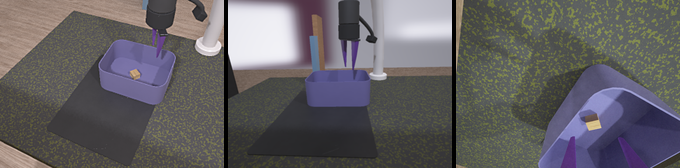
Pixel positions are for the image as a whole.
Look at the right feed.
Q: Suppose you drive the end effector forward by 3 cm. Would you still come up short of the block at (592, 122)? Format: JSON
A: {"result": true}
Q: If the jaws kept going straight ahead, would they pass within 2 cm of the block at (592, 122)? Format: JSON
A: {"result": false}
